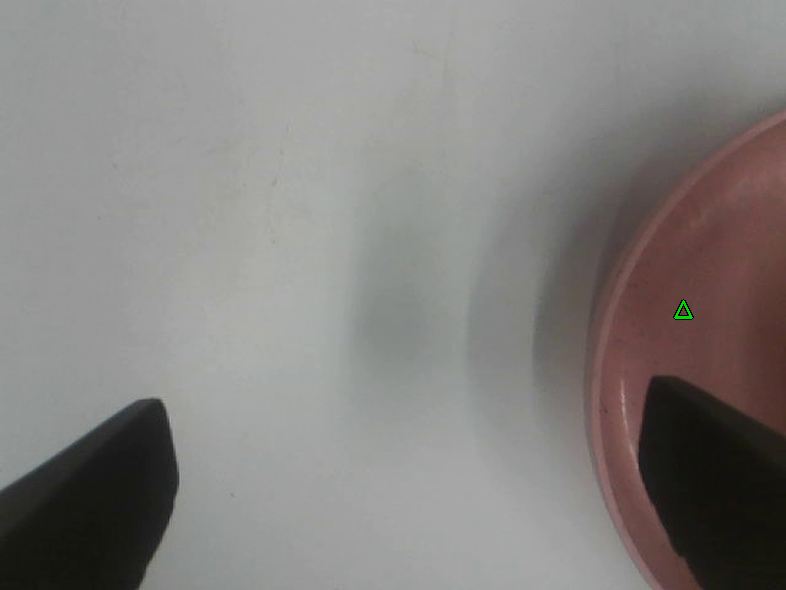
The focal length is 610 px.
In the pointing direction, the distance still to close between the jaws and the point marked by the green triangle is 4.2 in.
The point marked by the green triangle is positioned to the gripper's right.
